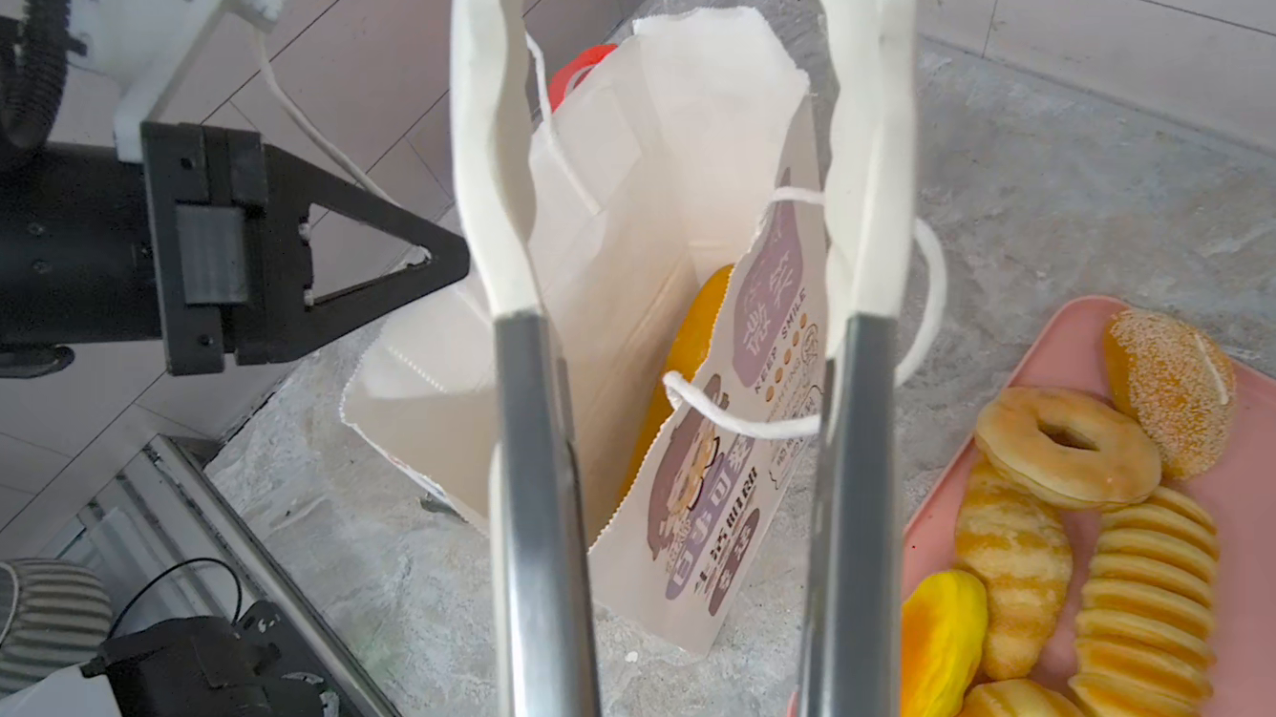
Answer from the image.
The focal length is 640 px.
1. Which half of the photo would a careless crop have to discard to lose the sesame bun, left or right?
right
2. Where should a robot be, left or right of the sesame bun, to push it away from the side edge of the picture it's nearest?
right
